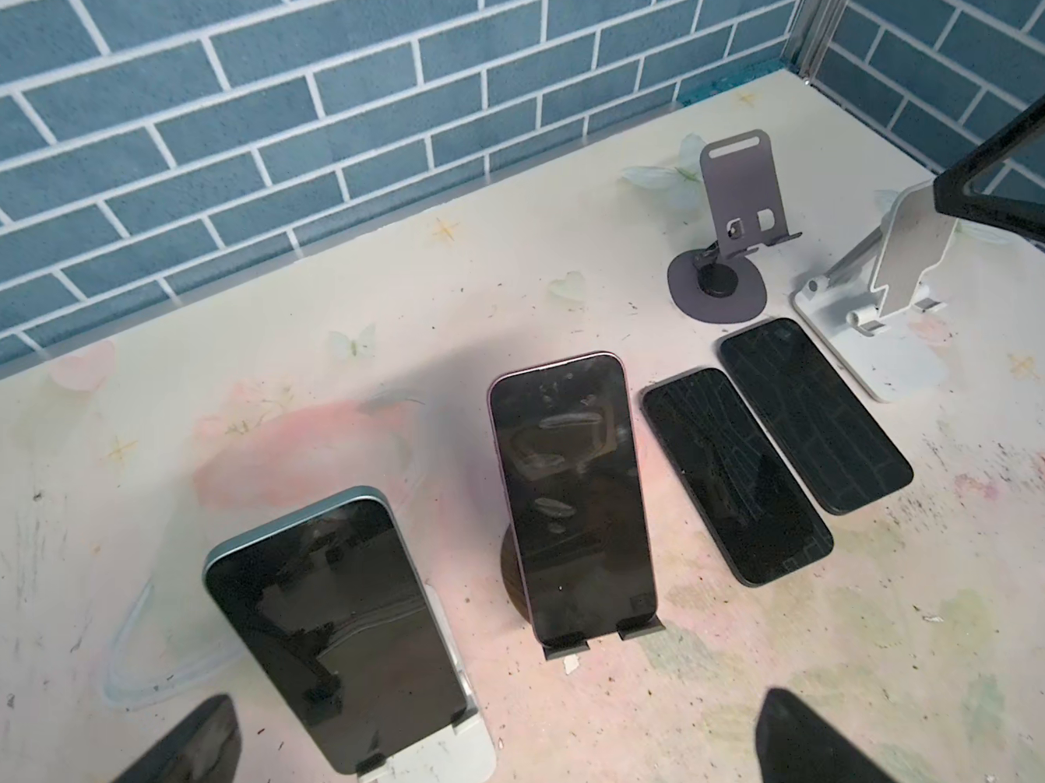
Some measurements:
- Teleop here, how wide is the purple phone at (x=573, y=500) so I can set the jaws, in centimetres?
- Approx. 6.8 centimeters
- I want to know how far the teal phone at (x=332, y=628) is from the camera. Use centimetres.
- Approx. 21.4 centimeters
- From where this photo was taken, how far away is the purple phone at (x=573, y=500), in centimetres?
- Approx. 26.8 centimeters
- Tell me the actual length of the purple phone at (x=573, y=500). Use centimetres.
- Approx. 14.4 centimeters
